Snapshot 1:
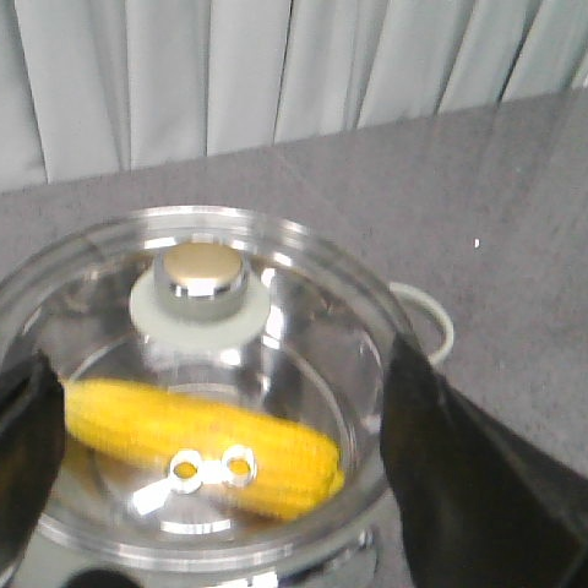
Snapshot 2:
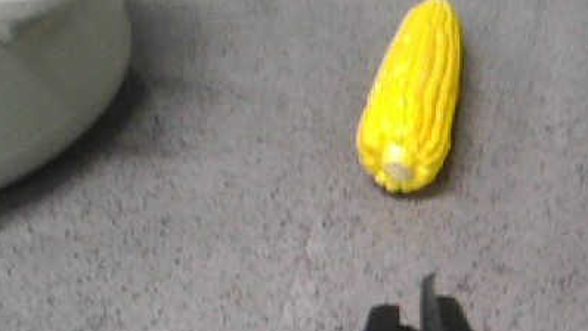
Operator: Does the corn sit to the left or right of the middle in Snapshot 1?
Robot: left
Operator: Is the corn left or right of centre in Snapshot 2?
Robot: right
